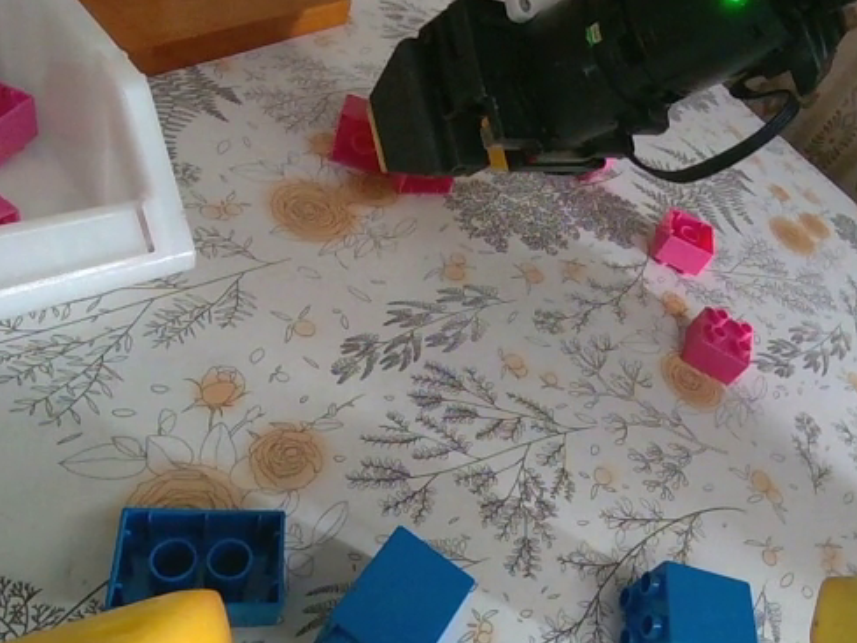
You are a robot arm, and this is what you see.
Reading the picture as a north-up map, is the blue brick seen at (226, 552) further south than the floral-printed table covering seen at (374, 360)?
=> yes
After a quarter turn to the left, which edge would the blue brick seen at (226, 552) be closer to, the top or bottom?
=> bottom
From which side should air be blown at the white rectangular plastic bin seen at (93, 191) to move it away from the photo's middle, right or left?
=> right
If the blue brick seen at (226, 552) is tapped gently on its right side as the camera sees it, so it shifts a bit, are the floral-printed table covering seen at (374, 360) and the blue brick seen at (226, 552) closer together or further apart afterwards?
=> further apart
